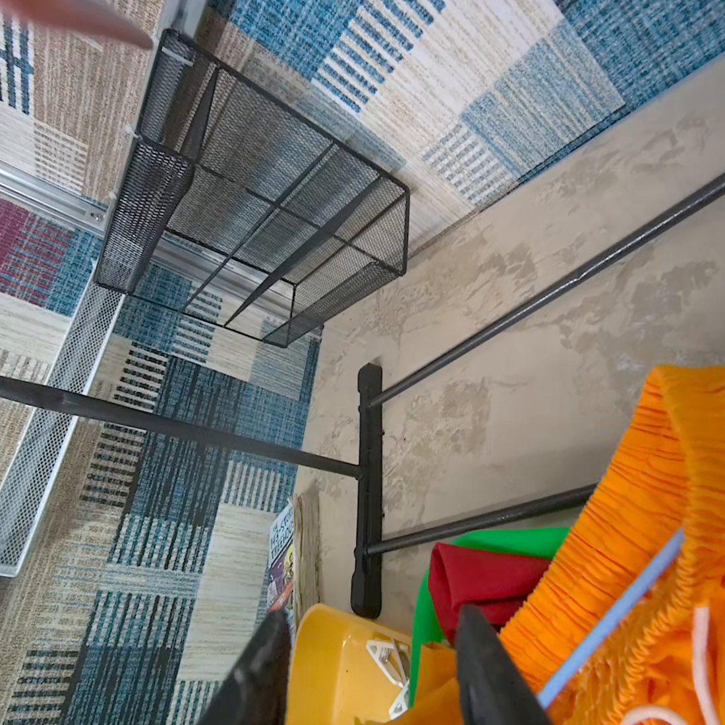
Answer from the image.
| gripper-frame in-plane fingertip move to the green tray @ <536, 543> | Right 0.109m, down 0.138m. |
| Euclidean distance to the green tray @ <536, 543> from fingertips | 0.241m. |
